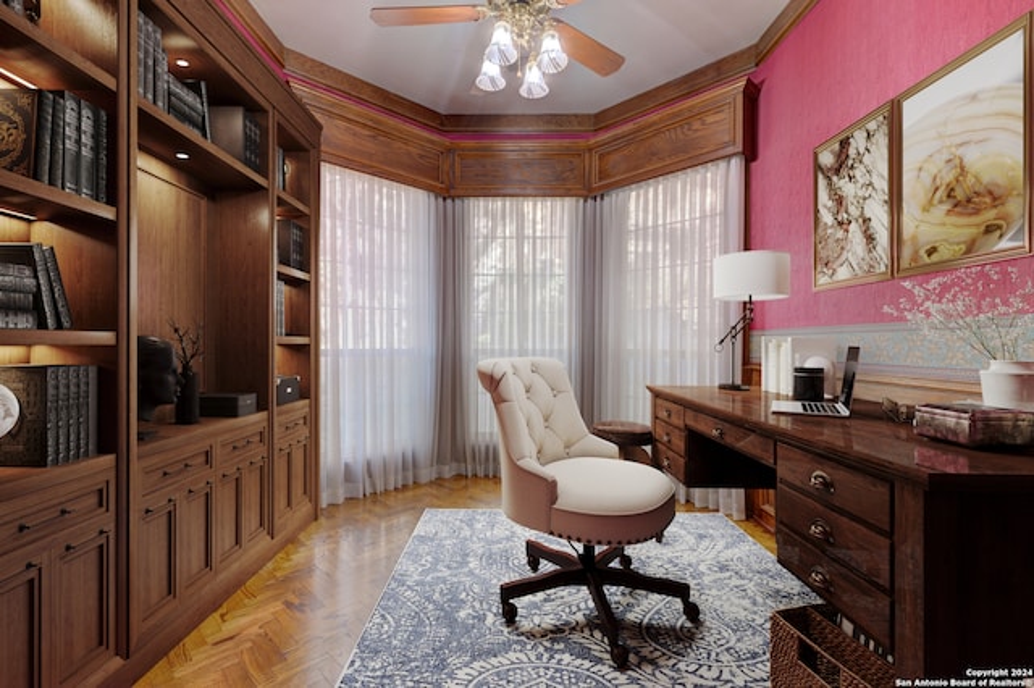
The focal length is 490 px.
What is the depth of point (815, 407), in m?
1.75
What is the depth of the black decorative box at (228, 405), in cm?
234.0
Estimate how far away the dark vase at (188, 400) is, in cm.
214.5
